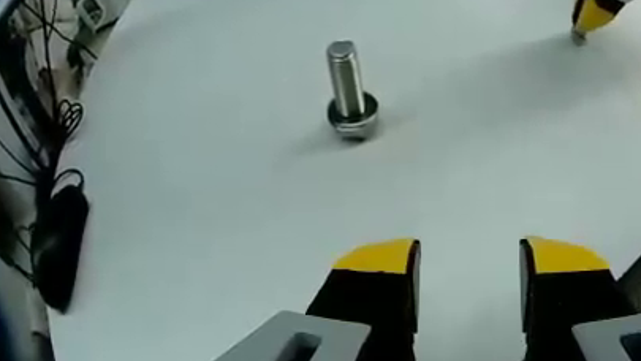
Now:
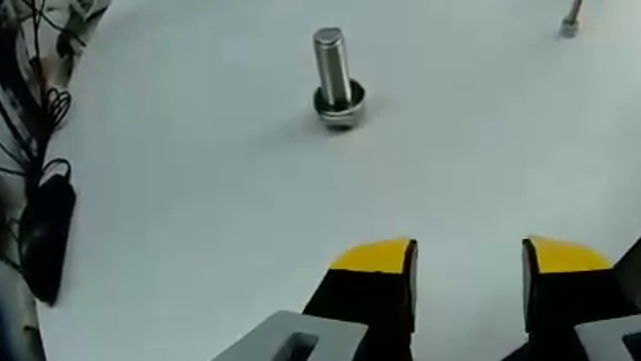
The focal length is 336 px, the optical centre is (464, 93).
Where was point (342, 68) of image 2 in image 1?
[356, 81]
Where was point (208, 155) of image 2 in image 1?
[222, 167]
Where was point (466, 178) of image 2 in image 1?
[478, 187]
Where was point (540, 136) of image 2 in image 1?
[551, 145]
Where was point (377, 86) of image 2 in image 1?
[391, 98]
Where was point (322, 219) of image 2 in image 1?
[336, 229]
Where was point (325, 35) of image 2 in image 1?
[337, 49]
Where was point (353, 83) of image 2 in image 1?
[367, 95]
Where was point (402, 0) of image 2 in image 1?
[412, 12]
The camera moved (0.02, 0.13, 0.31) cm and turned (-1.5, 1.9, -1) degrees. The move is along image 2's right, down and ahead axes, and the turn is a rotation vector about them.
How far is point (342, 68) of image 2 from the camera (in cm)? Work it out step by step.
Match in image 1: (356, 81)
Lens distortion: small
Corrected for the turn = (356, 81) rotated by (1.5, -1.9, 1) degrees = (344, 70)
Disparity in x = 344 - 342 = 2 px, too small to triangulate
Estimated depth: about 19.8 cm
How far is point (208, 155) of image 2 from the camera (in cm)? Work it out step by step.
Match in image 1: (222, 167)
Lens distortion: too large to triangulate
Estimated depth: about 18.3 cm
